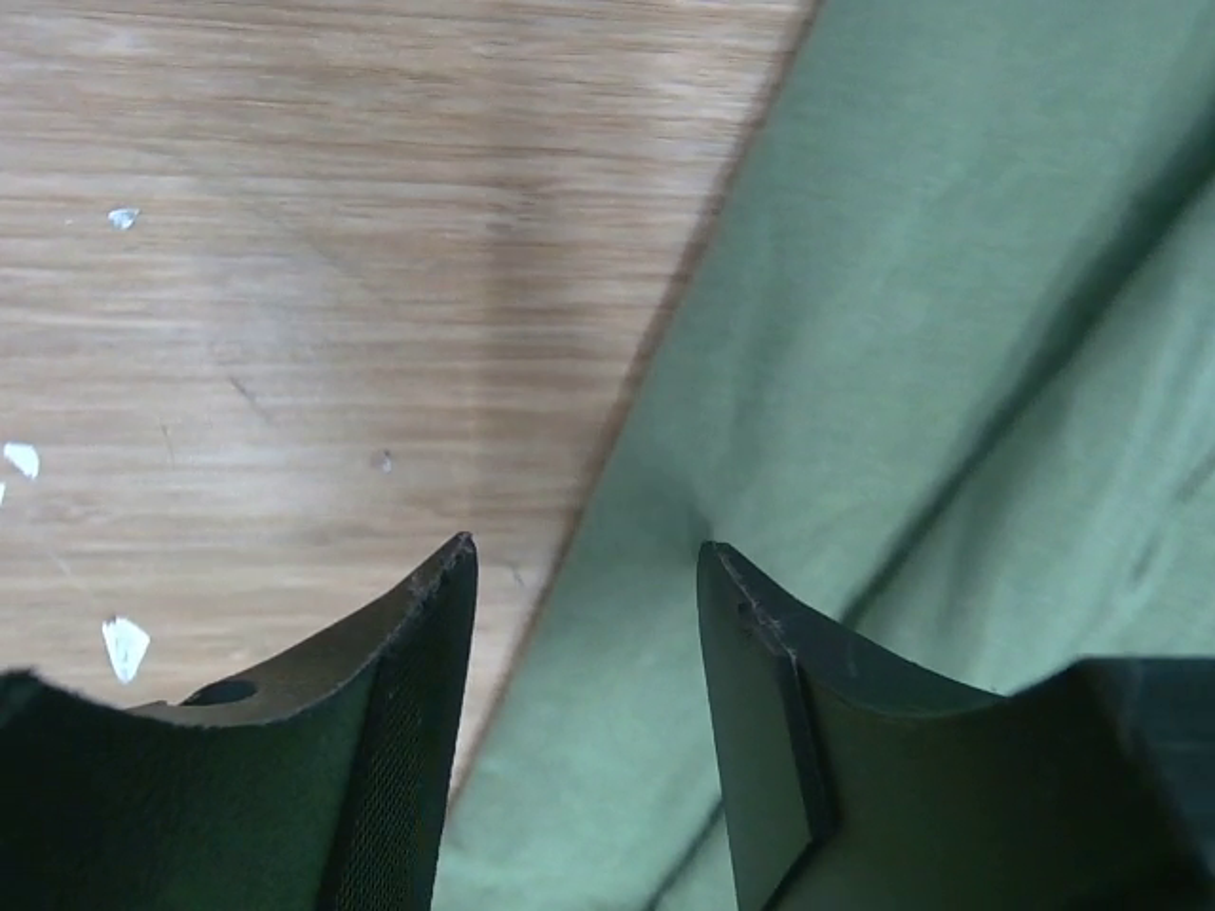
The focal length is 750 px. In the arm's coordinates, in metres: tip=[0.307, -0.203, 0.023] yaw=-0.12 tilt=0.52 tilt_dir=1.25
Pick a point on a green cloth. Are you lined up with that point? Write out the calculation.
Green cloth: at (955, 160)
Where the gripper would land: (587, 529)
Offset right in the image ~ 0.068 m
Offset up in the image ~ 0.074 m
Image right, in the arm's axes = (cos(yaw), sin(yaw)) = (cos(-0.12), sin(-0.12)) = (0.993, -0.120)
Image up, in the arm's axes = (-sin(yaw), cos(yaw)) = (0.120, 0.993)
Move = offset right * image right + offset up * image up = 0.068 * (0.993, -0.120) + 0.074 * (0.120, 0.993) = (0.076, 0.065) m
Goal = tip + move = (0.307, -0.203) + (0.076, 0.065) = (0.383, -0.138) m
Distance to move = sqrt(0.076**2 + 0.065**2) = 0.100 m
Lined up (within 0.02 m)? 0.100 >= 0.02, so no
